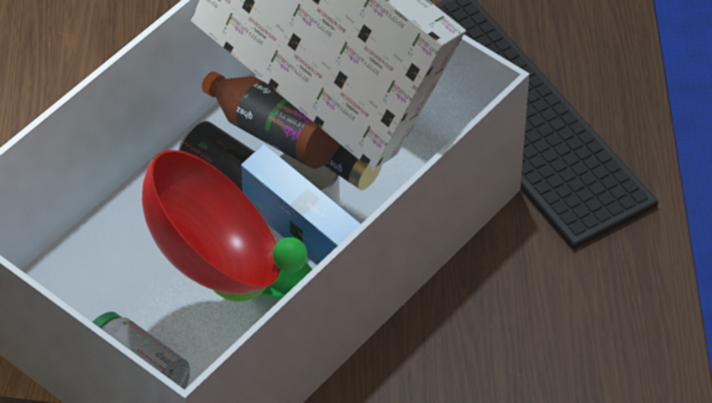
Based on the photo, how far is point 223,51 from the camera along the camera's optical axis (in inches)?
111.34

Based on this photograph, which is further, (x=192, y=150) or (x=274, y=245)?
(x=192, y=150)

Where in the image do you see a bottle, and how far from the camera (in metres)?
(270, 118), 2.644 metres

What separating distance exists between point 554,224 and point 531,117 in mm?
170

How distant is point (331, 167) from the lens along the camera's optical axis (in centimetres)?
268.1

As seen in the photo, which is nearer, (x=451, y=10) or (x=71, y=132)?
(x=71, y=132)

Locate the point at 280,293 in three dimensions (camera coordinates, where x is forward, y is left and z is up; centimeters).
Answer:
(264.3, 9.1, -11.0)

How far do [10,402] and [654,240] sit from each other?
0.813m

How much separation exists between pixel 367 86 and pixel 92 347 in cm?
43.9

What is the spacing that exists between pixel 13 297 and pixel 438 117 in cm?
62.0

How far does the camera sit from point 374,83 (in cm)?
253.8

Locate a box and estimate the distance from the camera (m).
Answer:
(342, 61), 2.552 m

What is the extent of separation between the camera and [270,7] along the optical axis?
8.467 feet

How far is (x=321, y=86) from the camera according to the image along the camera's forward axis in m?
2.583

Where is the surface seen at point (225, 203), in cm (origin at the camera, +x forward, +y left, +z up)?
(259.0, 15.3, -0.2)

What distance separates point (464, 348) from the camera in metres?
2.639

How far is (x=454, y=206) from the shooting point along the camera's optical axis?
2.649 m

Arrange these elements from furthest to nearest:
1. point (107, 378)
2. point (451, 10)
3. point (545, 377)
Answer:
1. point (451, 10)
2. point (545, 377)
3. point (107, 378)

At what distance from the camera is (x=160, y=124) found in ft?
9.180
